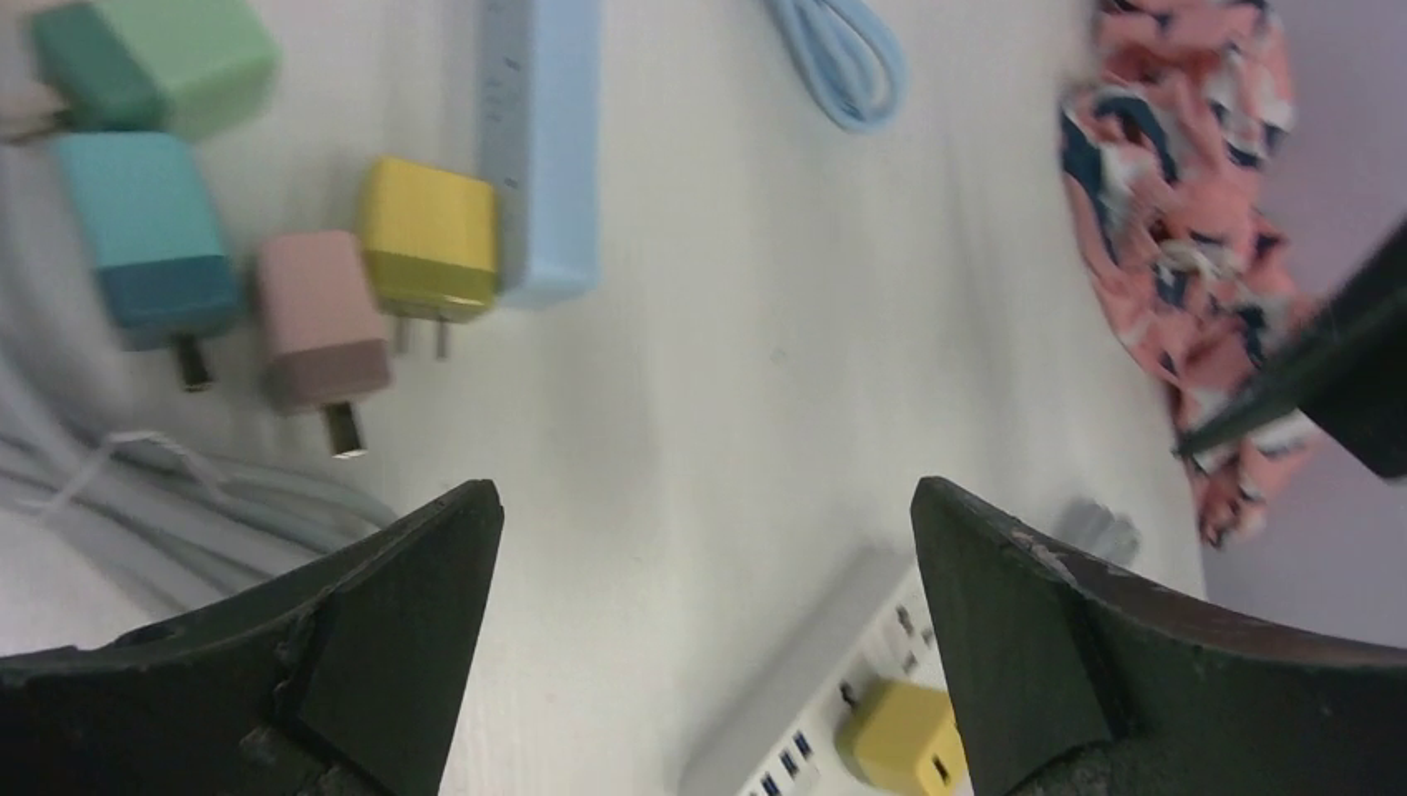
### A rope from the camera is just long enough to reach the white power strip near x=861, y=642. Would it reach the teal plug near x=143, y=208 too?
yes

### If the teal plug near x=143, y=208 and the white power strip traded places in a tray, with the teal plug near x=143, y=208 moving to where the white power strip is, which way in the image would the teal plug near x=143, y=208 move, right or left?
right

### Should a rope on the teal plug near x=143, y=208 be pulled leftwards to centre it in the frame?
no

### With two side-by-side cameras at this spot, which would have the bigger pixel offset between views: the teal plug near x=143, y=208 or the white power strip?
the teal plug

